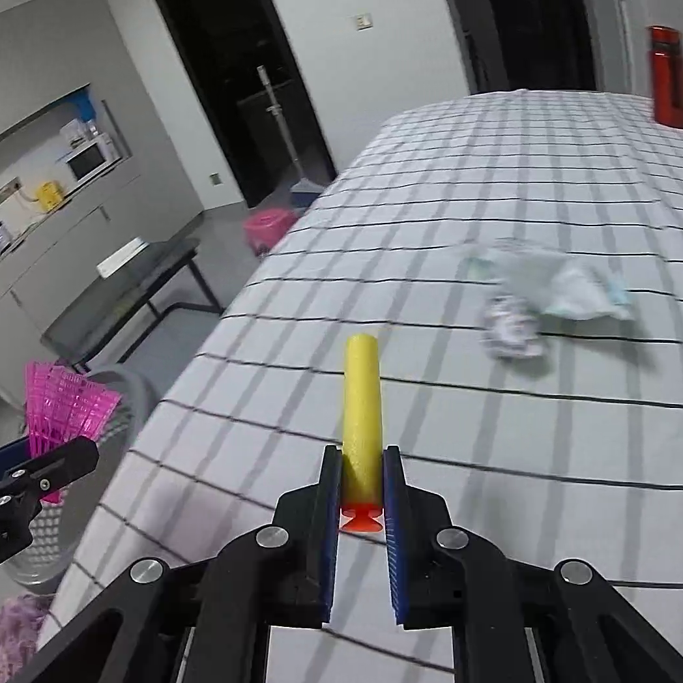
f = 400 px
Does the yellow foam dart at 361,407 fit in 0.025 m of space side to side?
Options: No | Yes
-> Yes
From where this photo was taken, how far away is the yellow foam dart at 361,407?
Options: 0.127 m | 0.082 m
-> 0.127 m
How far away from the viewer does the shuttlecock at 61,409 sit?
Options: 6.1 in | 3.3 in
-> 6.1 in
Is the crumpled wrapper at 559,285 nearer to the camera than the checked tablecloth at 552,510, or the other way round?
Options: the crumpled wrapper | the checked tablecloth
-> the checked tablecloth
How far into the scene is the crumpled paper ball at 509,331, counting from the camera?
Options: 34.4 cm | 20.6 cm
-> 20.6 cm
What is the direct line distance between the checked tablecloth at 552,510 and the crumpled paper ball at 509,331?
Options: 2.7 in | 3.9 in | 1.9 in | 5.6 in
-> 3.9 in
